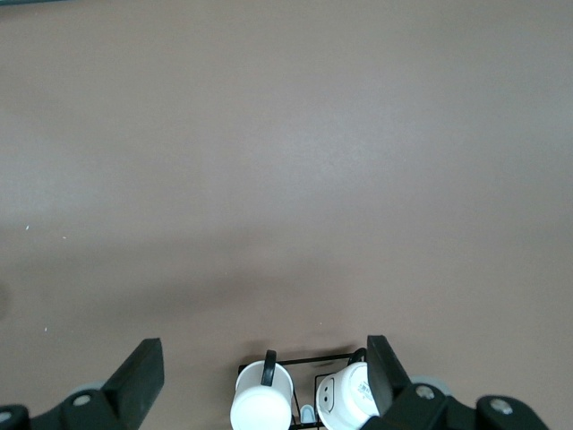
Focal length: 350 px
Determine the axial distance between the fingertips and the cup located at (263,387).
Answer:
About 0.297 metres.
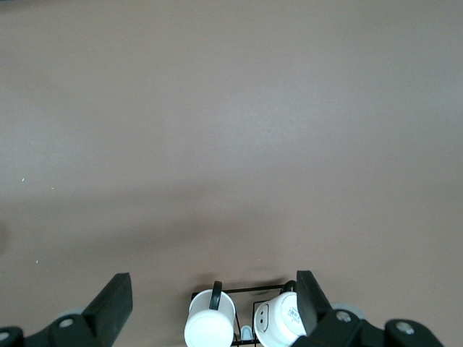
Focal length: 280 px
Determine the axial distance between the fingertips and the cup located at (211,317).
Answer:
About 0.287 metres.
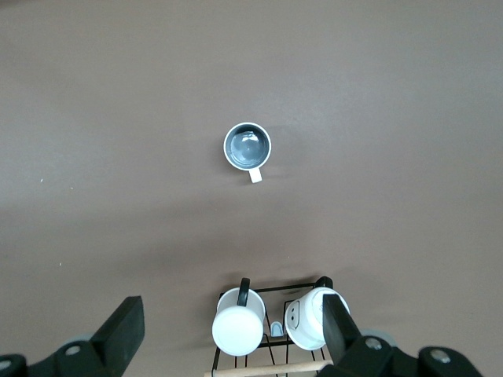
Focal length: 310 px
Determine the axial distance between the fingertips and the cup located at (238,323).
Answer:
About 0.310 metres.
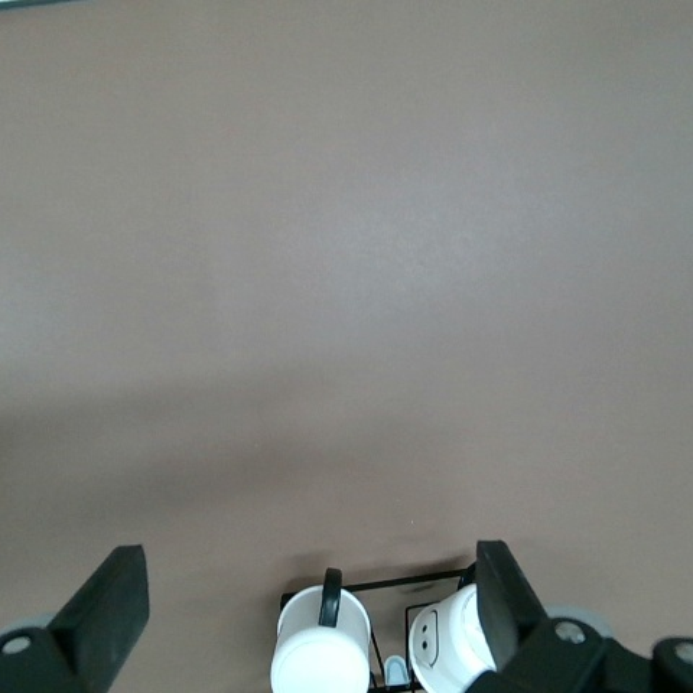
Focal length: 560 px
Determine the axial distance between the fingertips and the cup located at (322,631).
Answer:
About 0.289 metres.
